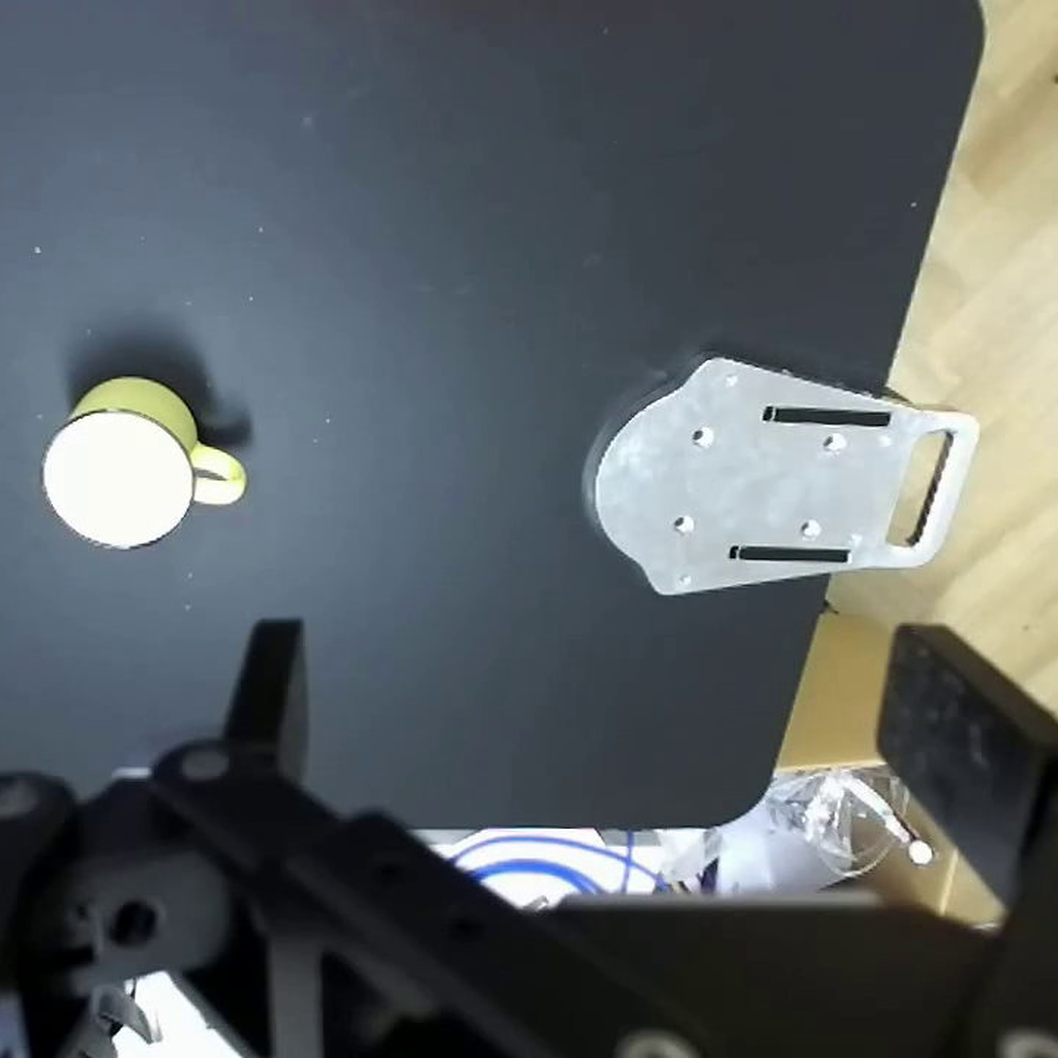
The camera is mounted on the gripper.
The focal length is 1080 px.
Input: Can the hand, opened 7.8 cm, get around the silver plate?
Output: No.
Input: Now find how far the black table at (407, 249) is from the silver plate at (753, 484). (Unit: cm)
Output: Best guess: 30.9 cm.
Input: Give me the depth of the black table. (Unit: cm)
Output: Looks like 71.9 cm.
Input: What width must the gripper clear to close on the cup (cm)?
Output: Somewhere near 10.8 cm.
